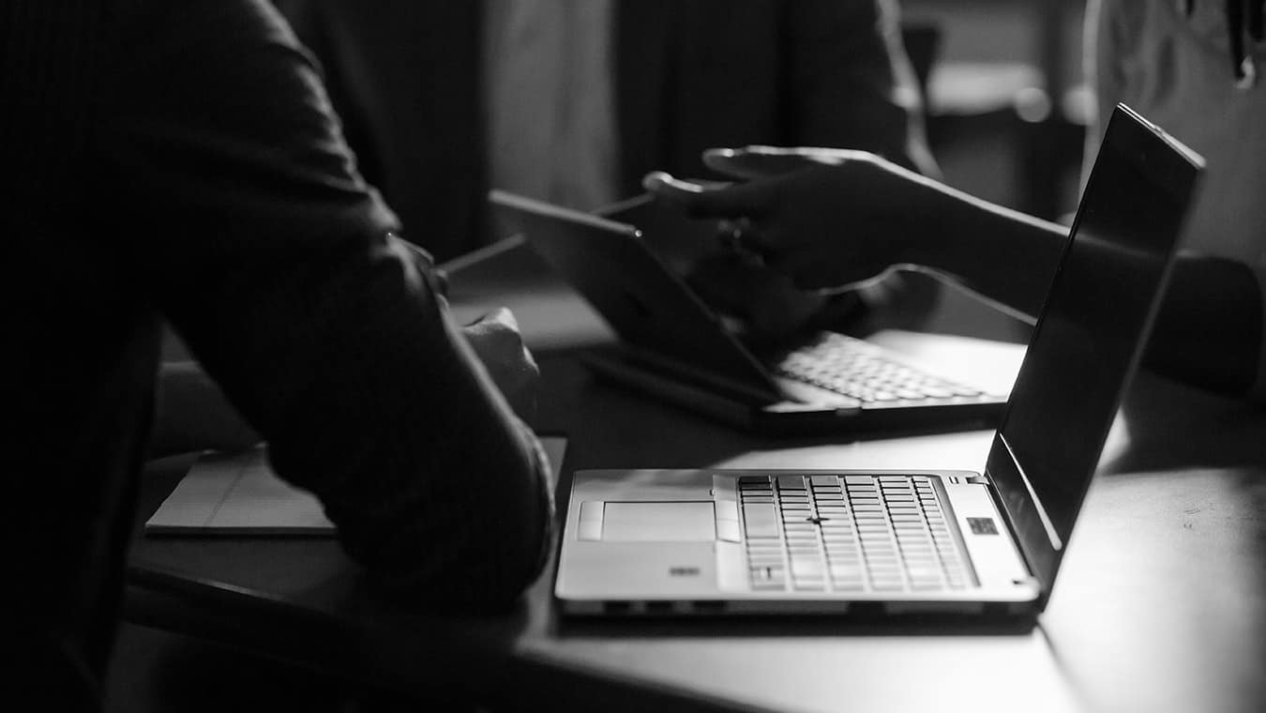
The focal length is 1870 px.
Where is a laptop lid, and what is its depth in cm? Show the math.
Location: (1089, 333)
Edge pixels: (1044, 592), (1157, 128)
Size in pixels = √((1157 - 1044)² + (592 - 128)²) = 478 px
Physical size ≈ 22.5 cm
Distance from the camera = focal length × physical size / size in pixels = 1870 × 22.5 / 478 = 88.0 cm
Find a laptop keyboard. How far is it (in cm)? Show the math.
Location: (847, 535)
Edge pixels: (744, 522), (958, 547)
Size in pixels = √((958 - 744)² + (547 - 522)²) = 215 px
Physical size ≈ 10.4 cm
Distance from the camera = focal length × physical size / size in pixels = 1870 × 10.4 / 215 = 90.5 cm
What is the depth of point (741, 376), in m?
1.161
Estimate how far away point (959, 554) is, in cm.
88.0
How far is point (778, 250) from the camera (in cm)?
115.9
